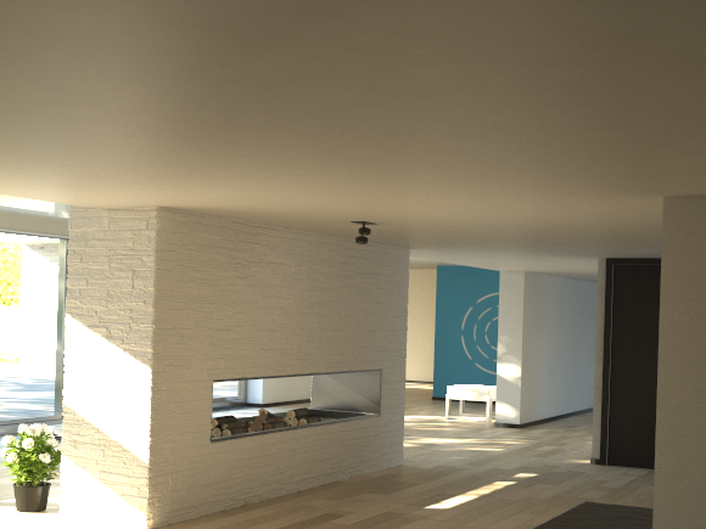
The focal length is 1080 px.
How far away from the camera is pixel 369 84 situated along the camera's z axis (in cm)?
293

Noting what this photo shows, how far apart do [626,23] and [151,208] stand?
15.0 ft

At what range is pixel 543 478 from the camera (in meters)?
9.15

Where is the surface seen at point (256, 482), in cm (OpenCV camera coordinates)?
(-68, 153, 748)

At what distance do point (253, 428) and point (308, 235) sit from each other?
1.51 metres

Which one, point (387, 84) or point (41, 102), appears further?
point (41, 102)

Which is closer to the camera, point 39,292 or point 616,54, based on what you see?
point 616,54

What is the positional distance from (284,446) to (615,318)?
3.91 m

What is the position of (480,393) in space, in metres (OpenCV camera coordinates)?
(1.67, 1.69, 14.14)

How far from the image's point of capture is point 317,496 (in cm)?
781

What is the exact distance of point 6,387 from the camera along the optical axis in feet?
35.7

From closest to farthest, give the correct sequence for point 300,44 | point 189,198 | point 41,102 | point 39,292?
point 300,44 < point 41,102 < point 189,198 < point 39,292

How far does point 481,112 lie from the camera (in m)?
3.27

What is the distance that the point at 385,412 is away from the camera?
30.7 ft

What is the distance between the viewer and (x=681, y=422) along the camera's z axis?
515cm

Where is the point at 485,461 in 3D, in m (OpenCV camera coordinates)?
(1.24, 1.86, 10.12)

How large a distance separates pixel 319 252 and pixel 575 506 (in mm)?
2672

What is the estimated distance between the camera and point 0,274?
10.8m

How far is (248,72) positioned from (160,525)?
4.33 m

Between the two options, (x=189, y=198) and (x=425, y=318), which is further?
(x=425, y=318)

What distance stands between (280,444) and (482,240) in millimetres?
2244

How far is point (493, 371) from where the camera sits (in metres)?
17.1

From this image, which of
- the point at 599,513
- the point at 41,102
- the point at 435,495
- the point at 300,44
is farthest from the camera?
the point at 435,495
